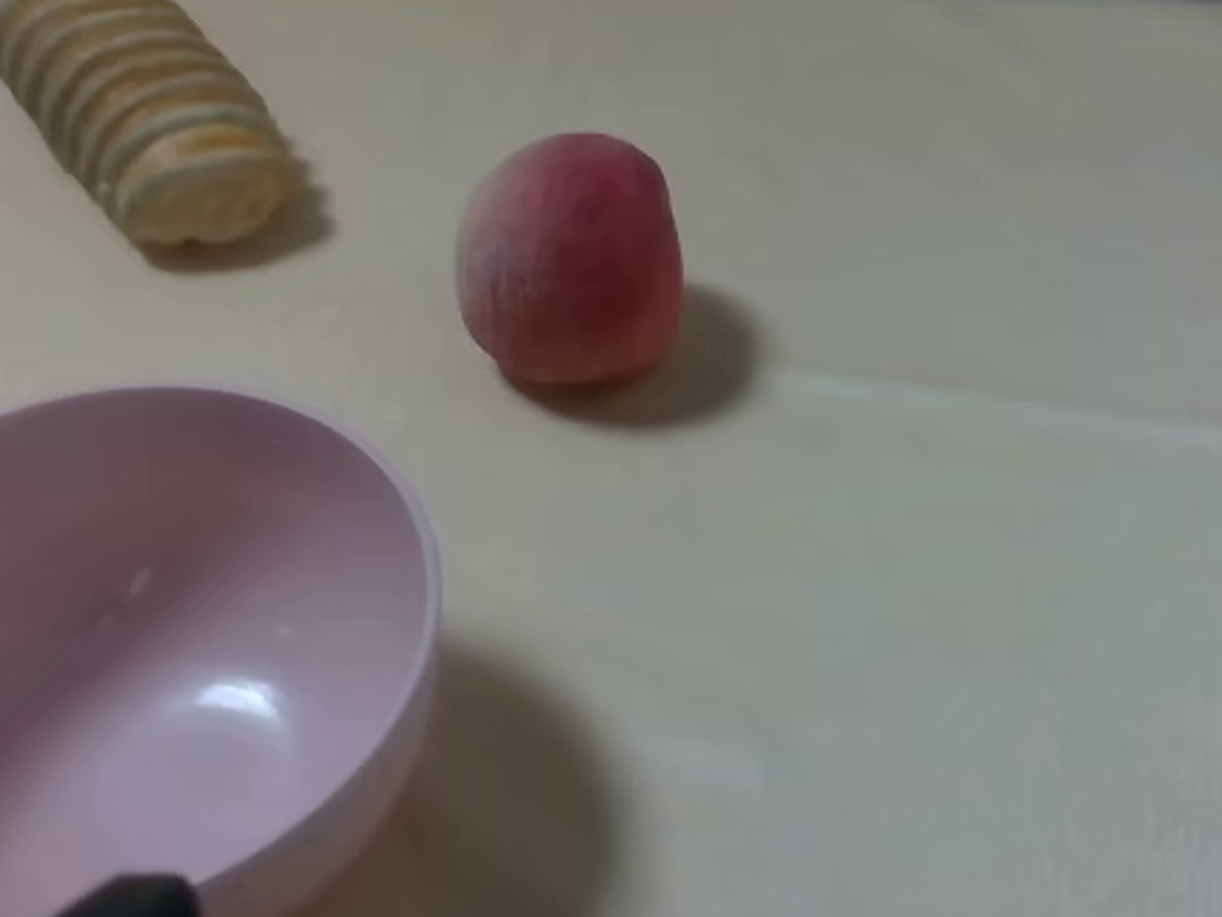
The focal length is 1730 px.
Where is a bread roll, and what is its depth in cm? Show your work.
Position in the image: (141, 103)
Endpoints: (69, 170), (211, 42)
Size in pixels = sqrt((211 - 69)^2 + (170 - 42)^2) = 191 px
True size: about 6.3 cm
Depth = focal length * true size / size in pixels = 1730 * 6.3 / 191 = 57.1 cm
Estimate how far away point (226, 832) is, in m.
0.422
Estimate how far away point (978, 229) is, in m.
0.582
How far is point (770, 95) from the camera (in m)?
0.630
